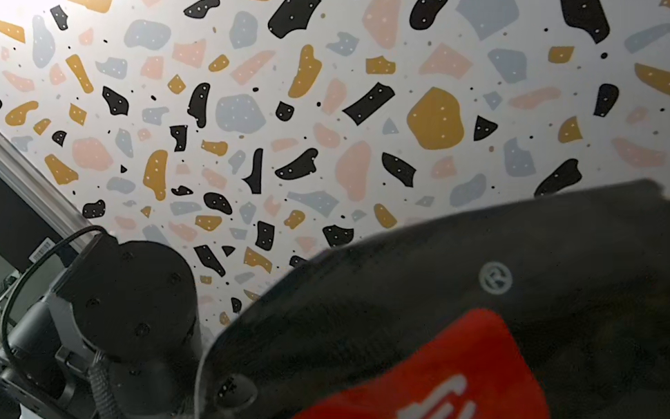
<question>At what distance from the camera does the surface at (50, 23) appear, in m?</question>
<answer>0.498 metres</answer>
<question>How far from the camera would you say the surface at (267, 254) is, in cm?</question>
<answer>65.8 centimetres</answer>
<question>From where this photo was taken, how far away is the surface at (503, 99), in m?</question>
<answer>0.526 metres</answer>
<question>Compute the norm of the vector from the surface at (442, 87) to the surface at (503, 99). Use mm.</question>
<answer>58 millimetres</answer>
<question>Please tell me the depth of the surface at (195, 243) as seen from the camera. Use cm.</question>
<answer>66.0 centimetres</answer>
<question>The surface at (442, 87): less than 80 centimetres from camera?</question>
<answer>yes</answer>
